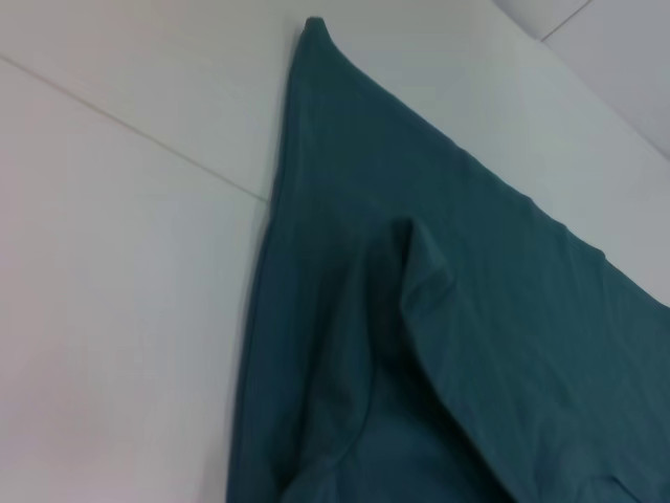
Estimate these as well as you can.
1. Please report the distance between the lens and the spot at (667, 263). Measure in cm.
81.1
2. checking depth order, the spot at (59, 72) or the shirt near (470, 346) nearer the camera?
spot at (59, 72)
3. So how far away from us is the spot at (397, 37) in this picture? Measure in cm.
61.1
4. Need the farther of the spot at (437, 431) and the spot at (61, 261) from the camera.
spot at (437, 431)
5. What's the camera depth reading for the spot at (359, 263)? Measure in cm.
37.4
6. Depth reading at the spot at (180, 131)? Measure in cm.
34.6
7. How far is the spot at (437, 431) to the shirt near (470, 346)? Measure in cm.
7.9
